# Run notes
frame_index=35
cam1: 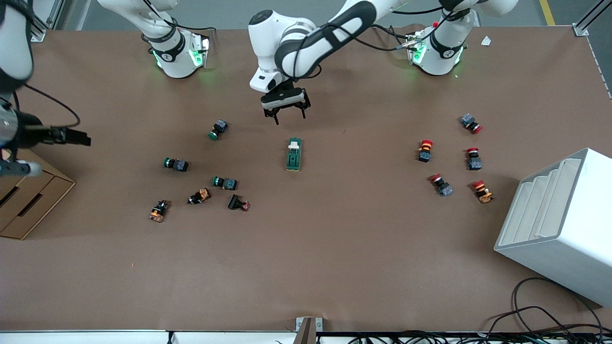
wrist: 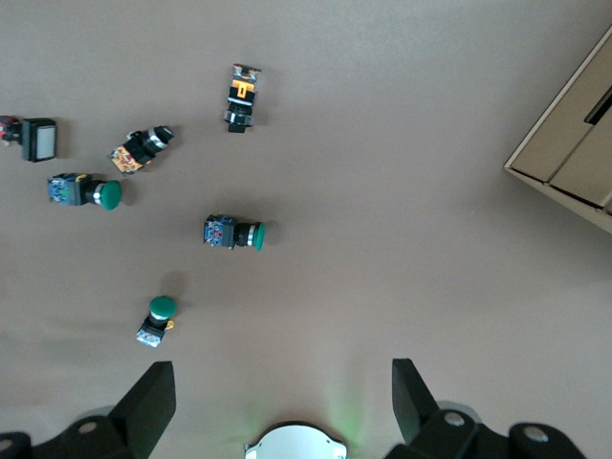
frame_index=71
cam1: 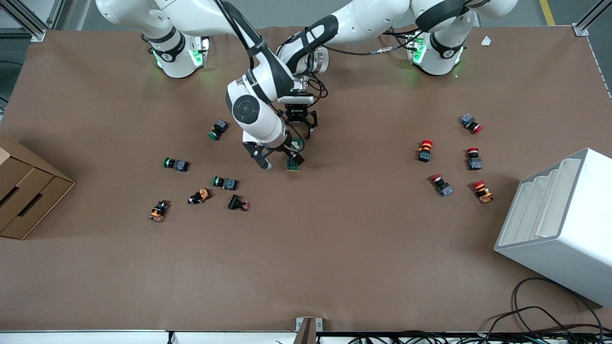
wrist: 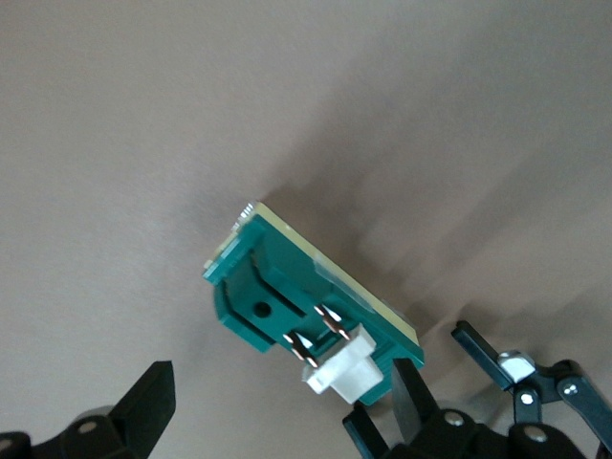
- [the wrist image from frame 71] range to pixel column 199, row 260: 21.0cm
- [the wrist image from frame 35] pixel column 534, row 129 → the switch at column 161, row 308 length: 56.1cm
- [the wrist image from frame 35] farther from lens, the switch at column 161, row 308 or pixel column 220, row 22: The switch at column 161, row 308
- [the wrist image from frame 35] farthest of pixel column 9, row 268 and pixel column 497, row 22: Pixel column 9, row 268
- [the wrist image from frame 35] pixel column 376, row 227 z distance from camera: 51.9cm
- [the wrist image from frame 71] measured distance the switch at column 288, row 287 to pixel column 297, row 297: 0.6cm
